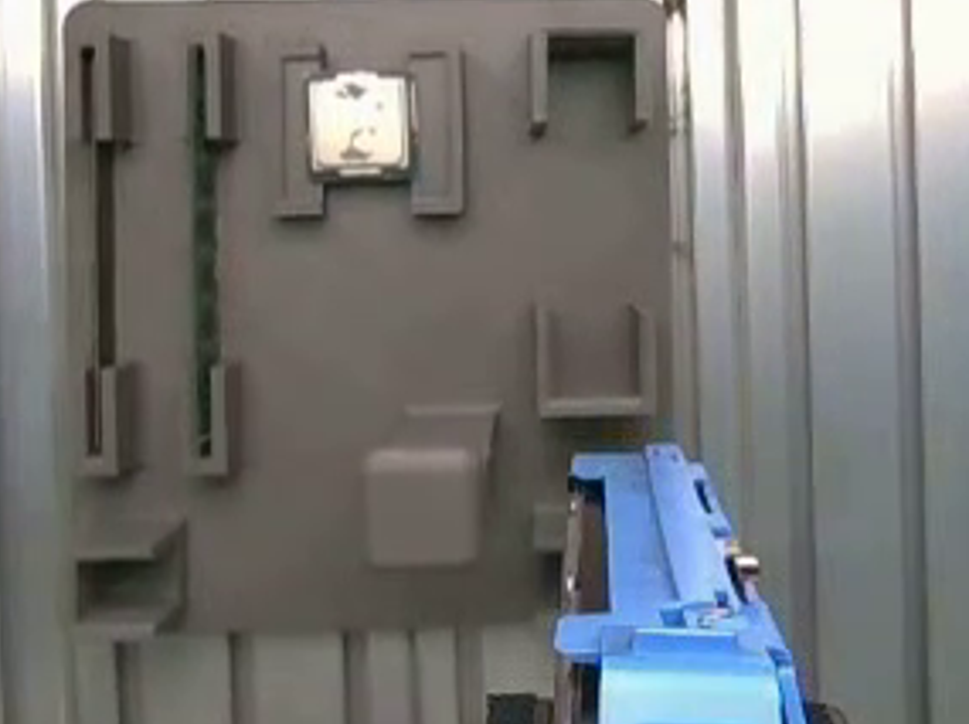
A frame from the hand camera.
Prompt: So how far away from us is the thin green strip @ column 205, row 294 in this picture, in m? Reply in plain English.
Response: Close to 0.454 m.

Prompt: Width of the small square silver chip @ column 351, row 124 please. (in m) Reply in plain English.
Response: 0.034 m, roughly.

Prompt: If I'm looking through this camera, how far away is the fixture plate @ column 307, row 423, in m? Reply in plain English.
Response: Looks like 0.461 m.

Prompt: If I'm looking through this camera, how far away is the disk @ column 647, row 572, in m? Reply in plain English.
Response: The disk @ column 647, row 572 sits about 0.169 m away.

